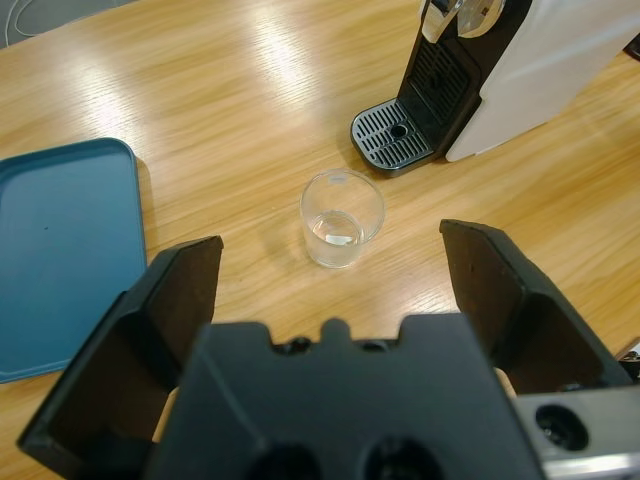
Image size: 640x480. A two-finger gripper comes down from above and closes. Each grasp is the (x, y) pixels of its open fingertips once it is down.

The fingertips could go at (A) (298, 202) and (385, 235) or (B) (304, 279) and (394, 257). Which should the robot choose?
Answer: A

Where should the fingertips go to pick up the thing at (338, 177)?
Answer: [[298, 197], [391, 222]]

